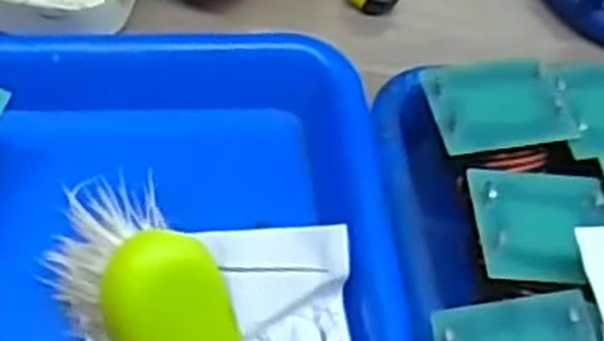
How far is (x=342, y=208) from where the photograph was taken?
366mm

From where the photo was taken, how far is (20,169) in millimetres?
379

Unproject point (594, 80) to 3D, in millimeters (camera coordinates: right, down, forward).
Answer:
(109, -34, 376)

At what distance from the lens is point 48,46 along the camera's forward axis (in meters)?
0.379

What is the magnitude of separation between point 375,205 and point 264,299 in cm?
5.5

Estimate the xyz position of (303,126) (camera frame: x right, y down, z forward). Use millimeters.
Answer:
(0, -18, 400)

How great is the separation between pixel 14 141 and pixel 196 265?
1.031ft

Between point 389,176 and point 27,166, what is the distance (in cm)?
14.2

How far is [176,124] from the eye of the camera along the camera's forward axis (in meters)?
0.403

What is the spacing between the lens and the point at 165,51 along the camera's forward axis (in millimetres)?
390

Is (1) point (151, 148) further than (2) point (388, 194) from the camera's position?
Yes

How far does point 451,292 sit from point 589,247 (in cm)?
7.2

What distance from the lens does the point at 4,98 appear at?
34.6 cm

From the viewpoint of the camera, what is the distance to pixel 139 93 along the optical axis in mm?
396

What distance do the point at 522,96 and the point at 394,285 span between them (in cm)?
8.4

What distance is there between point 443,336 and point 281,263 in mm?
58

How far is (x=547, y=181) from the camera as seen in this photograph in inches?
13.84

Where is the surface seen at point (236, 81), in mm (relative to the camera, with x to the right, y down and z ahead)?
(-27, -37, 398)

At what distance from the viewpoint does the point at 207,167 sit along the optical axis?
39.5cm
